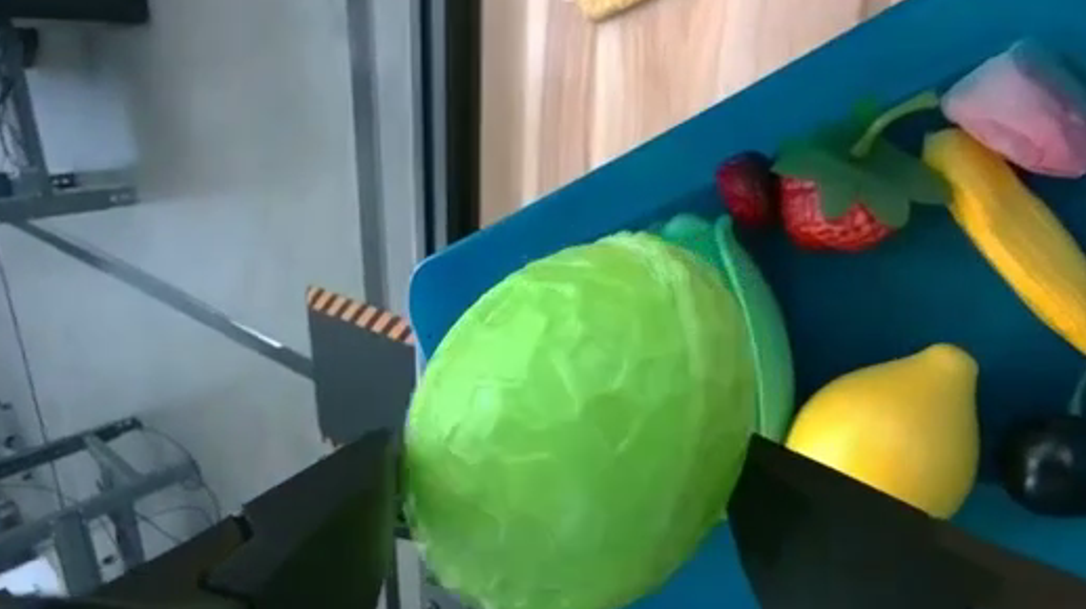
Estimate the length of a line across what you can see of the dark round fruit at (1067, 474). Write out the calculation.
Real size ≈ 2.3 cm
Edge pixels: (1067, 414), (1067, 515)
Apparent size = 515 - 414 = 101 px
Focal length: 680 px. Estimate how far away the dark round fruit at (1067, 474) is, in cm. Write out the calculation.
Depth = focal length × real size / apparent size = 680 × 2.3 / 101 = 15.5 cm
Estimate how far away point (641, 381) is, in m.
0.082
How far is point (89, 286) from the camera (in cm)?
316.9
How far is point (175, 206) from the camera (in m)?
2.464
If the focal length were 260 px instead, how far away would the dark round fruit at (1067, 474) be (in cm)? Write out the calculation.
Depth = focal length × real size / apparent size = 260 × 2.3 / 101 = 5.9 cm
